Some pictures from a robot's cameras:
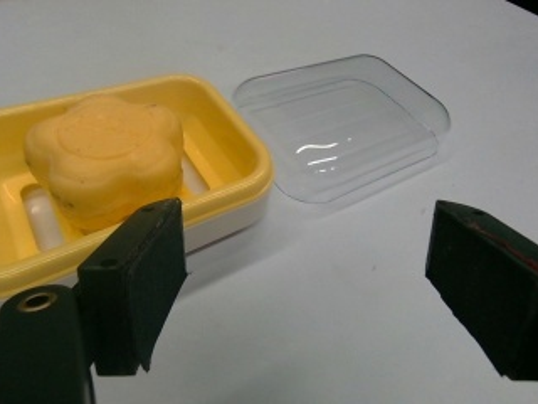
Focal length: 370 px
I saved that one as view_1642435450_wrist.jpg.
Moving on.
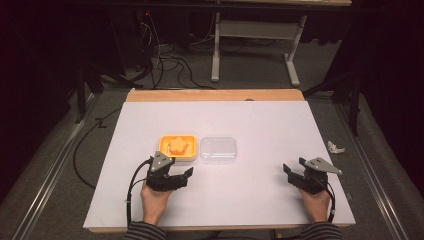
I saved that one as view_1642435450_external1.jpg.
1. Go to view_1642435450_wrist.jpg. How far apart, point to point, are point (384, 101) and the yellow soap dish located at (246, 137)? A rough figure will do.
15 cm.
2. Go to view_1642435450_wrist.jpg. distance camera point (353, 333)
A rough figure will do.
16 cm.
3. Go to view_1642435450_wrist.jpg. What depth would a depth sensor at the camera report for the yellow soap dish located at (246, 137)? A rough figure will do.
17 cm.
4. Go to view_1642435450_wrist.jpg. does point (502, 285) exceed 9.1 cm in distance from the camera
No.
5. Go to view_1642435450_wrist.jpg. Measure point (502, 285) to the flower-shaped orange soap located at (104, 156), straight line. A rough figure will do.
13 cm.
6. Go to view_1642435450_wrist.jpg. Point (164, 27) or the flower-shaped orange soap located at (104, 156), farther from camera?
Point (164, 27).
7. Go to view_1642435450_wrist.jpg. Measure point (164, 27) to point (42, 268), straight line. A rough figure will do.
25 cm.
